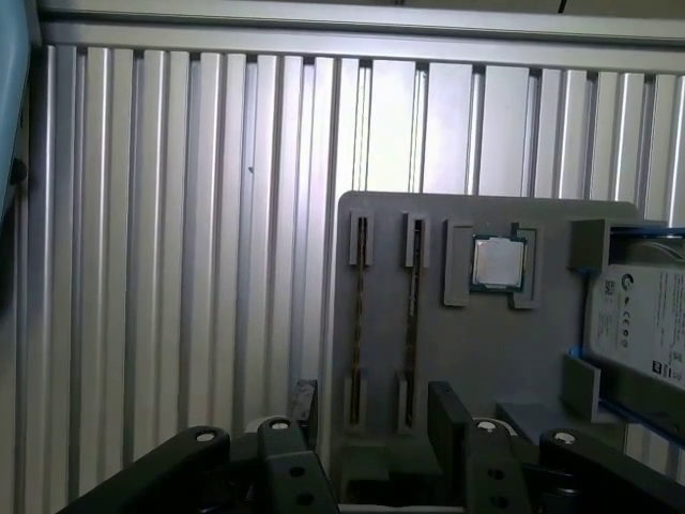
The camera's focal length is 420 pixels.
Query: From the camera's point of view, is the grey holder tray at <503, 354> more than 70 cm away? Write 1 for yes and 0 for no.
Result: 0
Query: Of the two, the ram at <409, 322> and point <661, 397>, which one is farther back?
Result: the ram at <409, 322>
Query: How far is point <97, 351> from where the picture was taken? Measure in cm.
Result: approximately 30.5 cm
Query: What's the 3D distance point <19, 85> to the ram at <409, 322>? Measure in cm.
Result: approximately 29.3 cm
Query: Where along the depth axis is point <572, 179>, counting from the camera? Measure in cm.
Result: approximately 29.3 cm
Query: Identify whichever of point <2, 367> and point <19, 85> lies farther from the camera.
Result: point <2, 367>
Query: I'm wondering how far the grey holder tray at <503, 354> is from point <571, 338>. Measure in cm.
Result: approximately 4.8 cm
